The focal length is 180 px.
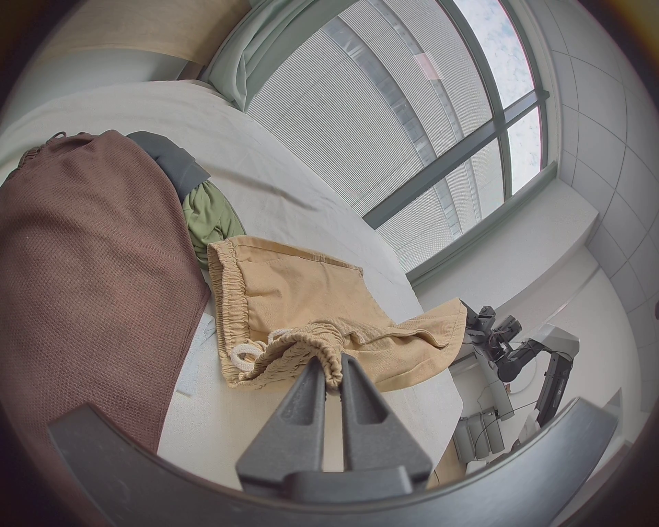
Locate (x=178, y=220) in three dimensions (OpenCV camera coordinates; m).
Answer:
(-0.174, -0.051, 0.165)

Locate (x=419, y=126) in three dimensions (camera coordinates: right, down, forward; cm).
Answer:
(66.0, -100.5, 100.6)

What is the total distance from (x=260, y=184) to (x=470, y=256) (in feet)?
7.344

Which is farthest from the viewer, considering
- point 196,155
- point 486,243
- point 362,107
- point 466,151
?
point 486,243

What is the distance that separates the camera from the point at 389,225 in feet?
5.145

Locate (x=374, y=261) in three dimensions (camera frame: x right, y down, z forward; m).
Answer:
(0.223, -0.014, 0.858)

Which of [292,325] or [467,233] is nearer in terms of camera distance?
[292,325]

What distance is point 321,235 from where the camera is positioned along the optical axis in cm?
53.5

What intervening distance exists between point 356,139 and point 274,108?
1.788ft

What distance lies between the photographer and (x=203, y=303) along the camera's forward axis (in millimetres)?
165

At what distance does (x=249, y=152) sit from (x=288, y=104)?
64.0 centimetres

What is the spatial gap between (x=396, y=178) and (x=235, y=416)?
1.582 metres

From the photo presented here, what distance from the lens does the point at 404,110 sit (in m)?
0.915

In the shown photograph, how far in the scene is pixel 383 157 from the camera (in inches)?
45.45

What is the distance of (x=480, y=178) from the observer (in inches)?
52.10

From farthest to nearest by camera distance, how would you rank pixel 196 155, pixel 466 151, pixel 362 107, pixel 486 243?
pixel 486 243
pixel 466 151
pixel 362 107
pixel 196 155

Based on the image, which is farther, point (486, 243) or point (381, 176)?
point (486, 243)

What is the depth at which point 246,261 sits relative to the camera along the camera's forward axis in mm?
225

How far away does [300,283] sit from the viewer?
300mm

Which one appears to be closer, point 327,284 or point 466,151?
point 327,284

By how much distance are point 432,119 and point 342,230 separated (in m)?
1.199

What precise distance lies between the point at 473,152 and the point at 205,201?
1811mm

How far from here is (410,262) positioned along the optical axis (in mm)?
2003
